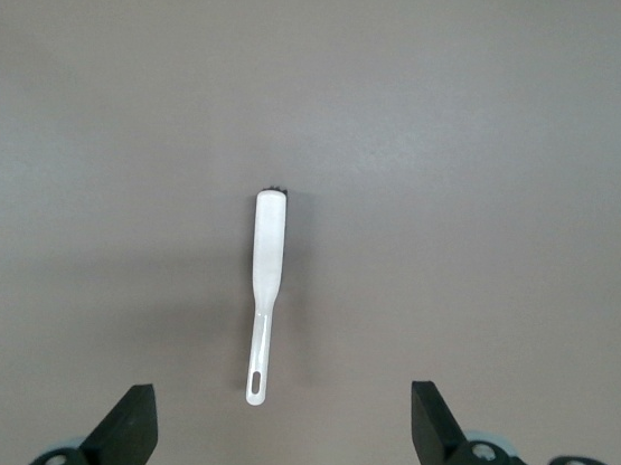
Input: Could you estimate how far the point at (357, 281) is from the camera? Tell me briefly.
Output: The point at (357, 281) sits about 61.1 cm away.
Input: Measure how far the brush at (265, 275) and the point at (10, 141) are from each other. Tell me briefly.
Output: Roughly 40.0 cm in a straight line.
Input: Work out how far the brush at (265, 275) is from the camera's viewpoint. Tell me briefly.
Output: Roughly 56.8 cm.
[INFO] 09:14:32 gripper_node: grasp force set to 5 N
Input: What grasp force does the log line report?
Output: 5 N
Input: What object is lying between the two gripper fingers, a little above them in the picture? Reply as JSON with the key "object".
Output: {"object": "brush"}
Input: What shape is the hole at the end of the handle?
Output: An elongated oval
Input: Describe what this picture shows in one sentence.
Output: A white brush with dark bristles lies on a plain grey surface, with two black gripper fingers at the bottom edge of the view.
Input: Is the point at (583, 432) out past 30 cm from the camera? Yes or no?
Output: yes
